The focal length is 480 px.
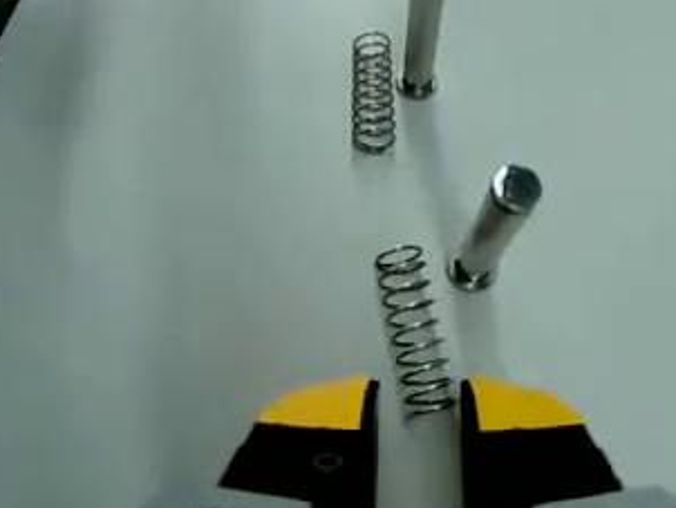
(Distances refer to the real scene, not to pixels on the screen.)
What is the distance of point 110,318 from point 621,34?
260 millimetres

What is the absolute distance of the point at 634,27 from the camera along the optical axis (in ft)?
0.614

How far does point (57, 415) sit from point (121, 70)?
15.2 cm

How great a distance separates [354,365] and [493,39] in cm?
15.2

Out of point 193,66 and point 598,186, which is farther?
point 193,66

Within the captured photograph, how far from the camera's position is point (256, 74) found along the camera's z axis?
187 millimetres

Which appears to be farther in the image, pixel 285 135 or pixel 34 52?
pixel 34 52

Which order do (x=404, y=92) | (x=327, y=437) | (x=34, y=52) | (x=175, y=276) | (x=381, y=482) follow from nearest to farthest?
(x=327, y=437) < (x=381, y=482) < (x=175, y=276) < (x=404, y=92) < (x=34, y=52)

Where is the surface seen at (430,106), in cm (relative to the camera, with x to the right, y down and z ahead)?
(3.6, -5.8, 17.5)

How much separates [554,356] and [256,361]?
0.307 ft

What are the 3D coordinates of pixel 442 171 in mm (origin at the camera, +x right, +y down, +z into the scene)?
(37, -30, 165)

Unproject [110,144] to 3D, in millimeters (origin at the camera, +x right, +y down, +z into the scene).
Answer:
(-98, -41, 180)

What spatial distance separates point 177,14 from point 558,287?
212mm

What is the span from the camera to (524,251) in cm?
15.1

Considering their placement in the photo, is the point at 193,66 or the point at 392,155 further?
the point at 193,66

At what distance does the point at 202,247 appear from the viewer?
0.161 metres

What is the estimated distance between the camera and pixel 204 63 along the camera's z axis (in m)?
0.192

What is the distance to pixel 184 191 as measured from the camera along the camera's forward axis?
6.66 inches

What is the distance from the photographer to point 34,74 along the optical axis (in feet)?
0.658

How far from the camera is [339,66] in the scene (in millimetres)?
186

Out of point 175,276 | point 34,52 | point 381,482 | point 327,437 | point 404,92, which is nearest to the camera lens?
point 327,437

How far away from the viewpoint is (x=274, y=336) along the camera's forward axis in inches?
5.83

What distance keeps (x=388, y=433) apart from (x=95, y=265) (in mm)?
117
